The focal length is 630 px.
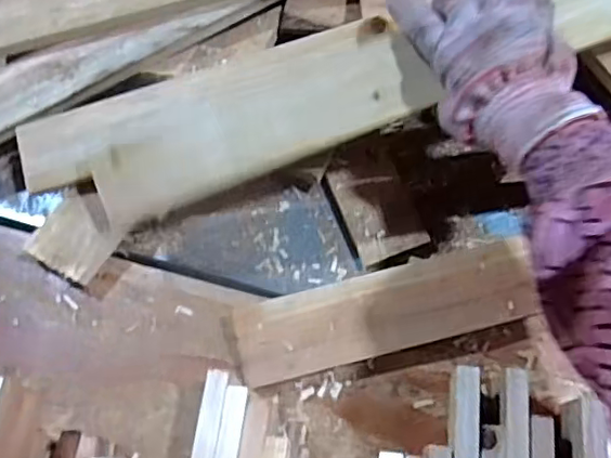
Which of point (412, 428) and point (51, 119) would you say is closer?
point (412, 428)

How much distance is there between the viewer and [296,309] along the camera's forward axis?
48.2cm

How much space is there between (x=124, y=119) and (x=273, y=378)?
0.236 meters

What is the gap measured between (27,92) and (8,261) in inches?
5.71

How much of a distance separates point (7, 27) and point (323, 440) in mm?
434

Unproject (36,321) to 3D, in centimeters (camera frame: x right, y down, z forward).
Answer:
(-21.5, 7.3, 52.6)

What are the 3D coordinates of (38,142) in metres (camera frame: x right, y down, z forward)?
(-0.221, -0.073, 0.535)

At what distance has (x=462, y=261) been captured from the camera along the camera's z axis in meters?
0.482

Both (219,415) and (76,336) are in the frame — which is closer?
(219,415)

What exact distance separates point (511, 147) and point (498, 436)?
183mm

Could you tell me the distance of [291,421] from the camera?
1.562 feet

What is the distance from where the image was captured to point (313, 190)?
56.6 centimetres

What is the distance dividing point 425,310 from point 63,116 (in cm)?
33.9

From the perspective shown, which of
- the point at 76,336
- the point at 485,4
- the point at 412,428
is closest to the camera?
the point at 485,4

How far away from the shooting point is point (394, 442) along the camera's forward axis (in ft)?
1.535

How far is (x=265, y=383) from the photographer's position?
19.03 inches

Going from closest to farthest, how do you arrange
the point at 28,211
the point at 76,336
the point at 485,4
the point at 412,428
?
the point at 485,4, the point at 412,428, the point at 76,336, the point at 28,211

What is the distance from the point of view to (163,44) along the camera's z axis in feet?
1.809

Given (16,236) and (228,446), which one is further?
(16,236)

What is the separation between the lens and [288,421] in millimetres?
476

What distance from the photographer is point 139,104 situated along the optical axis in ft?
1.708

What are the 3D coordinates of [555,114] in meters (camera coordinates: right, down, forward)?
(0.149, -0.068, 0.366)

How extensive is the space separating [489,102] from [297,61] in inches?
7.06
